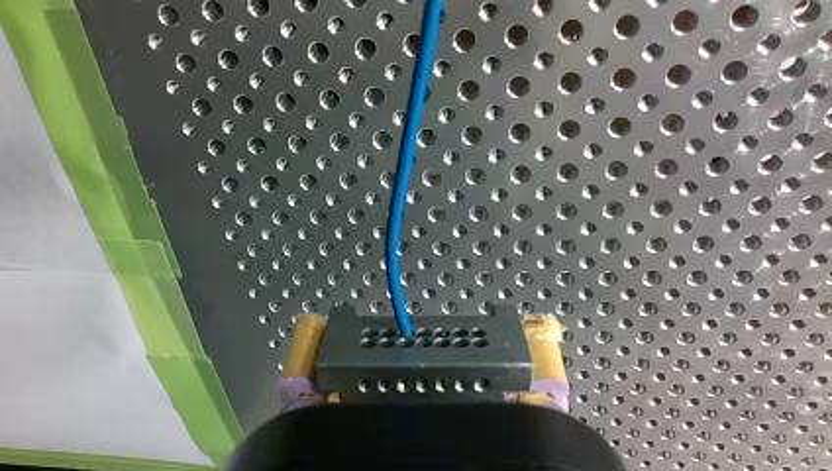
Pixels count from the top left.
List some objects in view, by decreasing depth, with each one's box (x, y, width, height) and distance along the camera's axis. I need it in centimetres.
1. white paper sheet: [0, 33, 210, 432]; 41.2 cm
2. green tape: [0, 0, 241, 469]; 25.7 cm

